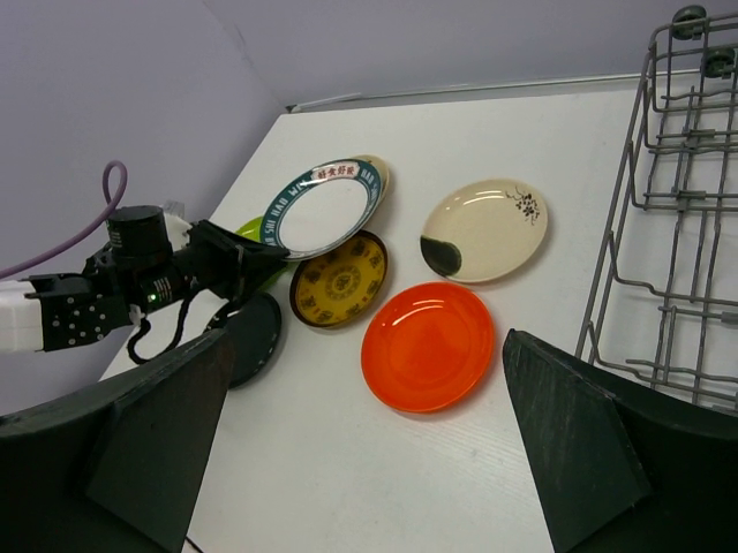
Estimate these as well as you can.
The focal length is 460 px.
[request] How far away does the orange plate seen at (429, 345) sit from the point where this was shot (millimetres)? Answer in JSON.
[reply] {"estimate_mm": 494}
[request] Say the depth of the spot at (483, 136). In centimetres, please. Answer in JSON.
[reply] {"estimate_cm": 63.2}
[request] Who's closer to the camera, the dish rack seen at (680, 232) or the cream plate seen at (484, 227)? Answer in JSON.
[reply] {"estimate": "dish rack"}
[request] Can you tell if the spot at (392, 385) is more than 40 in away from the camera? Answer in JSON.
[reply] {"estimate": false}
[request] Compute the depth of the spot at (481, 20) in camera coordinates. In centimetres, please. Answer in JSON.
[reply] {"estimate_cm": 61.1}
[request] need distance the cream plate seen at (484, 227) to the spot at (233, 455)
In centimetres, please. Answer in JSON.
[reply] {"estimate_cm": 40.9}
